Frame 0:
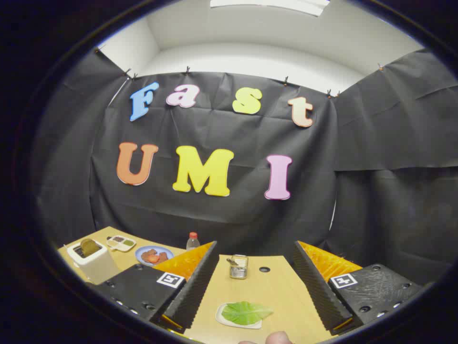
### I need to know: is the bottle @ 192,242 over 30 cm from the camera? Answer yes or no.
yes

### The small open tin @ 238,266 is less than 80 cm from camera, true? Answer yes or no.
yes

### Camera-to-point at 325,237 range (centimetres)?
84.0 cm

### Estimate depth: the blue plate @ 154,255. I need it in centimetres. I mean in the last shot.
58.9 cm

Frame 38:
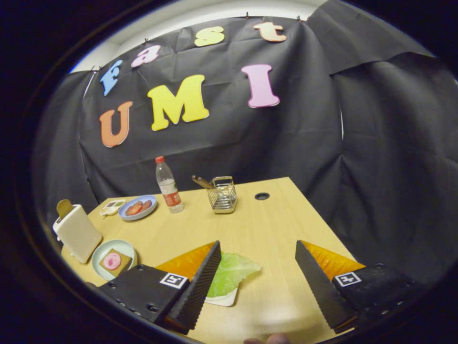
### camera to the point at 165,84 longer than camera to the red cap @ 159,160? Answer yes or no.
yes

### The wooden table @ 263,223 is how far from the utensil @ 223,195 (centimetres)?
17.4 cm

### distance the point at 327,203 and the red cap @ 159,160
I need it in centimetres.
95.6 cm

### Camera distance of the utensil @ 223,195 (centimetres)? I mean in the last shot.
49.9 cm

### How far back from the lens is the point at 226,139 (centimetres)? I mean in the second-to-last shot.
95.1 cm

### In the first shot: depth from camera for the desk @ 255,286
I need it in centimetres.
44.6 cm

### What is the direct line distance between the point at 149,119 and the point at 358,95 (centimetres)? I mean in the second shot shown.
114.8 cm

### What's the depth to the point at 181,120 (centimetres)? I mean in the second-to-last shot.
95.1 cm

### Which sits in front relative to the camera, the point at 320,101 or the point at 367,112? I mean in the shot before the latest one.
the point at 367,112

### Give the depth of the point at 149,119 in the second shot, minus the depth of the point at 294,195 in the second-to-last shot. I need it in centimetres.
-13.7 cm

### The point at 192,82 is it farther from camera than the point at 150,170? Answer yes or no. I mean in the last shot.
no

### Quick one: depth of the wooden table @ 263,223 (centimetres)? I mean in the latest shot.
38.6 cm

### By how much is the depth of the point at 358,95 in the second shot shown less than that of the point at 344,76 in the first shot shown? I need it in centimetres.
44.4 cm

